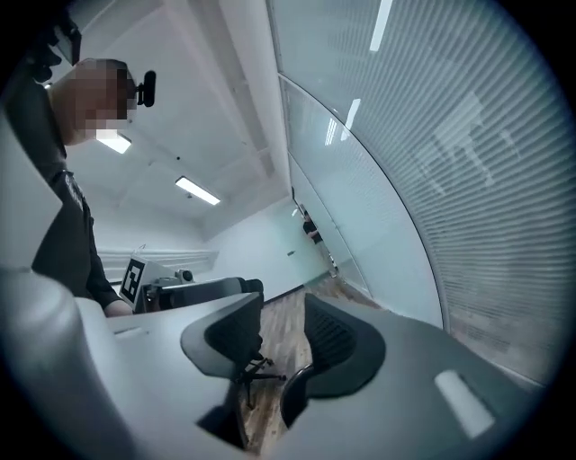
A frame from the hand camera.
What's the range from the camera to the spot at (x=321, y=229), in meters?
approx. 2.447 meters
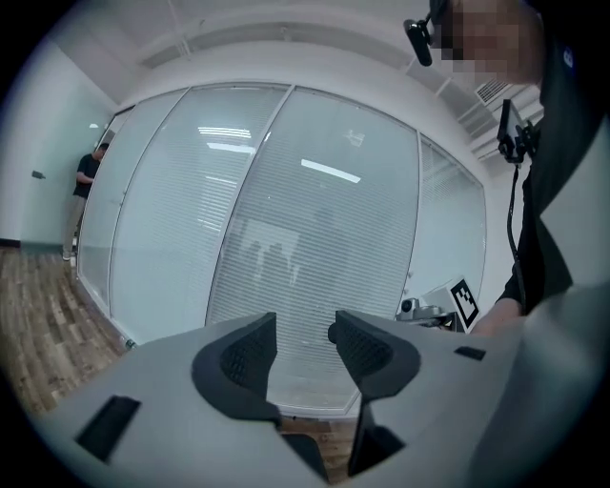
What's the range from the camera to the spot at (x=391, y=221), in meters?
approx. 0.832 meters
